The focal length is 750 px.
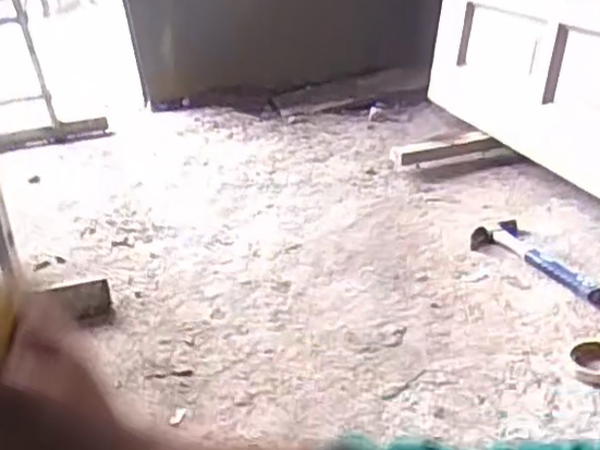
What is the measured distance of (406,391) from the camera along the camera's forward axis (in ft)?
3.592

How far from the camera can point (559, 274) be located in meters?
1.325

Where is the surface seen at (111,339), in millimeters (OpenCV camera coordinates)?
(-327, 198, 1295)

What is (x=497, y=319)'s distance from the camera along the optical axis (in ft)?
4.039

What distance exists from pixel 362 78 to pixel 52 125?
3.315 feet

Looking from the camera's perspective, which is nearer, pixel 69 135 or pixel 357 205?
pixel 357 205

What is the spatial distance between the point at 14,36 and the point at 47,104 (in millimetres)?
218

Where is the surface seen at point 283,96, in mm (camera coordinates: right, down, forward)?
(-55, -427, 2517)

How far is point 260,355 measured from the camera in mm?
1206

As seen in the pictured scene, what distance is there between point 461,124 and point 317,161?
1.233 feet

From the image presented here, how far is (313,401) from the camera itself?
1099 millimetres

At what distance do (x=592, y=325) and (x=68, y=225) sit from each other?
112.5 centimetres

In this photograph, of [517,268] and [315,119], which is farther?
[315,119]

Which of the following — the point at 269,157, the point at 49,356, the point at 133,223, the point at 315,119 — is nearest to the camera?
the point at 49,356

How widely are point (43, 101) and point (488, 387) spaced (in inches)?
69.68

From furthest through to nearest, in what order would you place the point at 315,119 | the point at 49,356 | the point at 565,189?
the point at 315,119
the point at 565,189
the point at 49,356

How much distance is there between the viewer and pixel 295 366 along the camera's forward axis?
46.23 inches

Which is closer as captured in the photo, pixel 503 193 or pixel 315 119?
pixel 503 193

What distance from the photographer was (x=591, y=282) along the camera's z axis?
126.9 cm

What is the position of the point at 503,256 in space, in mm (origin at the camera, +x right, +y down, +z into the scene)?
(378, 59, 1405)

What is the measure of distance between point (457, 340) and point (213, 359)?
39.7 centimetres

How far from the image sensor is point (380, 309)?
130.6cm

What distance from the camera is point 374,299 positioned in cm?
134.2
